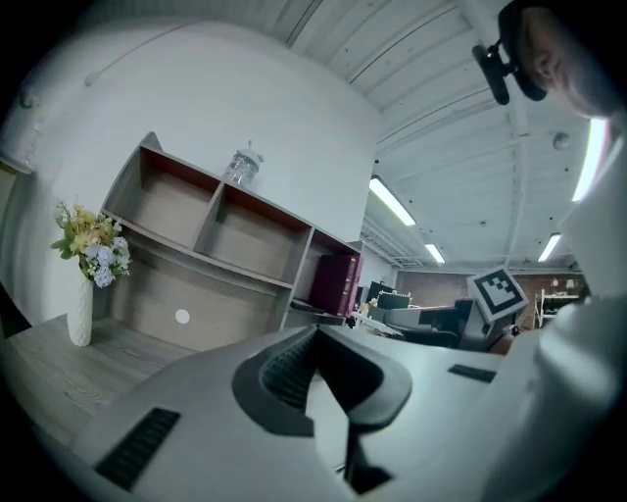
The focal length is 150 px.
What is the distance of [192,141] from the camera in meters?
0.389

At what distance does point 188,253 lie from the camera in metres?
0.304

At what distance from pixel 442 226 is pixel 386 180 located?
176.7 centimetres

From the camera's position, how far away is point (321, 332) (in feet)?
0.328

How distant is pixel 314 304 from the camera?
1.917 feet

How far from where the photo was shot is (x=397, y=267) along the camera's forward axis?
16.614ft

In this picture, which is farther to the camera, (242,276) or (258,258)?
(258,258)

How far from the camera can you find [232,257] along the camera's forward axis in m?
0.482

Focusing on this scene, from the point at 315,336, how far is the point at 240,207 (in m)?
0.528

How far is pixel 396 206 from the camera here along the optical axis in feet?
6.368

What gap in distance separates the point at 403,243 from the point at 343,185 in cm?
392.2

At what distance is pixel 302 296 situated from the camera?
612 millimetres

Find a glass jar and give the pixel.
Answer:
(243, 166)

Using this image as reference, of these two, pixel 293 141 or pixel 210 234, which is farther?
pixel 293 141

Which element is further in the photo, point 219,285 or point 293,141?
point 293,141

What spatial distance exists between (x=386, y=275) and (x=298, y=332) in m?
5.640

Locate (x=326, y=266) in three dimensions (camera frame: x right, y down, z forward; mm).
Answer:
(52, 57, 608)

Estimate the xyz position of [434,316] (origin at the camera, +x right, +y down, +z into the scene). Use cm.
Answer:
(14.9, 7.9, 14.5)
